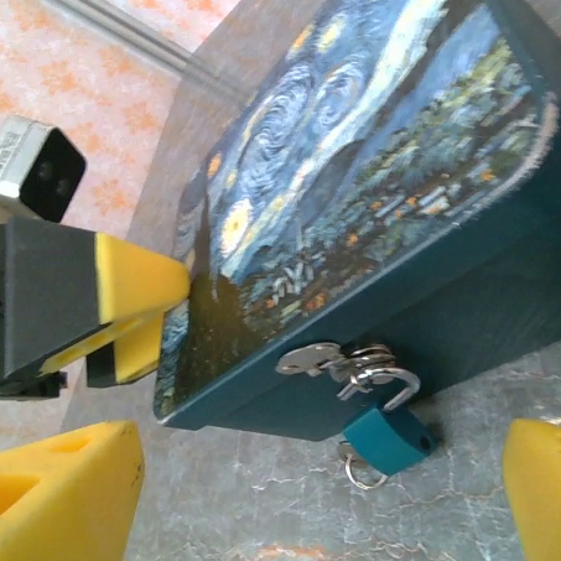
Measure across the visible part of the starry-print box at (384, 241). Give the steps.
Real span ≈ 14.2 cm
Edge pixels: (297, 37), (447, 386)
Span in the image = √((447 − 297)² + (386 − 37)²) = 380 px
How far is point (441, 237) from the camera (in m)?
0.097
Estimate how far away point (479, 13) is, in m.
0.108
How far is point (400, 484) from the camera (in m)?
0.175
